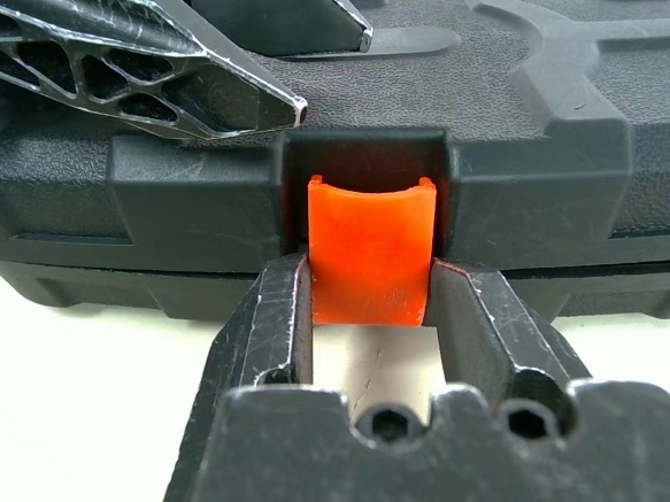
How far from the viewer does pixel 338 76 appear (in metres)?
0.117

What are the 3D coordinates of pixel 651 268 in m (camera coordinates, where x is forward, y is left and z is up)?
(0.111, -0.079, -0.004)

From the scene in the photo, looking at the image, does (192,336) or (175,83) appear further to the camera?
(192,336)

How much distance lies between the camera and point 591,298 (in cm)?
12.4

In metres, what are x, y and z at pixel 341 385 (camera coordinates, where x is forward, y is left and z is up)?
(0.123, -0.002, -0.037)

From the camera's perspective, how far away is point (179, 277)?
11.9 centimetres

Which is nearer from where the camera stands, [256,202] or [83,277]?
[256,202]

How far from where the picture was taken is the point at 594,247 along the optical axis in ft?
0.340

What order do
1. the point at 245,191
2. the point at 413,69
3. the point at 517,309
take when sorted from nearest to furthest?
the point at 517,309, the point at 245,191, the point at 413,69

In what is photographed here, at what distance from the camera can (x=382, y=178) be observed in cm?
10.2

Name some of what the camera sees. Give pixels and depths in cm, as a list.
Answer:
- orange latch [368, 252]: 10.2 cm

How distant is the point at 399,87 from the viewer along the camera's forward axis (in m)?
0.112

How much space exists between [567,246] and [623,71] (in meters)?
0.048

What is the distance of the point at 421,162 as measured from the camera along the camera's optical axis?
10.0cm

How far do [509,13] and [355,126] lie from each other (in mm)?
84

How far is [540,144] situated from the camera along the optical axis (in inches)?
3.67

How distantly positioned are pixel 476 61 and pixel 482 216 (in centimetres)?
5.2

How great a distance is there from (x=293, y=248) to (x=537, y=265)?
0.192 ft
